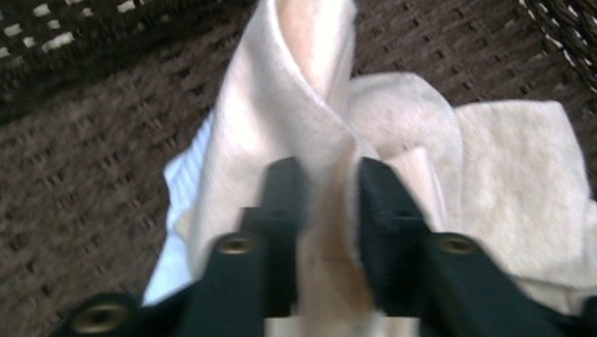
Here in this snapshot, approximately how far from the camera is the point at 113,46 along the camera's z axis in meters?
0.172

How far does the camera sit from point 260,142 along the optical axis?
0.395 ft

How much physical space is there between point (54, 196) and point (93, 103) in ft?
0.145

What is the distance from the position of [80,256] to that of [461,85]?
20.7 centimetres

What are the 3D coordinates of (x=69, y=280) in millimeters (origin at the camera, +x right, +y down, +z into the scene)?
(-94, 46, 149)

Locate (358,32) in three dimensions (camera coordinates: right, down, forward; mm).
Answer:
(32, -74, 198)

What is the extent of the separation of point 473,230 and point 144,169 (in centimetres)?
15.2

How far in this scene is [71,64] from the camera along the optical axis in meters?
0.166

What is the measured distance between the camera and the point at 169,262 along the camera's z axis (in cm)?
15.0

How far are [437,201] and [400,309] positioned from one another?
73mm

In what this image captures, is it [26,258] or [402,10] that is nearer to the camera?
[26,258]

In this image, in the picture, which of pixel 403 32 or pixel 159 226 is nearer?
pixel 159 226

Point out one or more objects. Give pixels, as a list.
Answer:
- cream cloth (297, 90)

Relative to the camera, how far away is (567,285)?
16.1cm

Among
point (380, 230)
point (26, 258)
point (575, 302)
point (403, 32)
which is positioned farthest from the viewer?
point (403, 32)

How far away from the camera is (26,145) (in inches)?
6.14

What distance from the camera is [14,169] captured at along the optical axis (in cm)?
15.3

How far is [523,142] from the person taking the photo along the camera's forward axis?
0.171m
